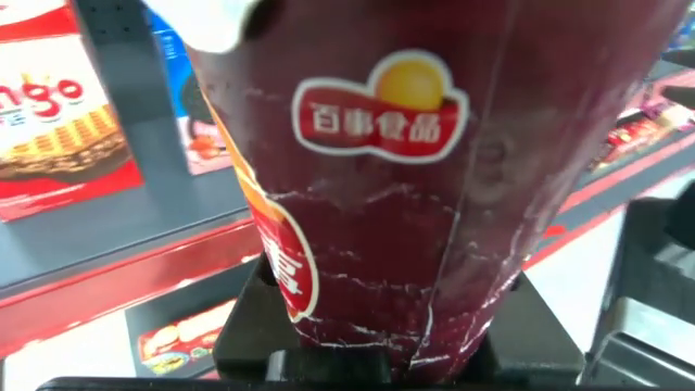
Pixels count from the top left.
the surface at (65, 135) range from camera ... 252 mm
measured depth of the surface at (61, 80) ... 230 mm
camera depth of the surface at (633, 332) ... 337 mm
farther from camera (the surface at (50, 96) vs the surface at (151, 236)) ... The surface at (151, 236)
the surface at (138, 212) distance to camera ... 296 mm
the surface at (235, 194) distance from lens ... 320 mm
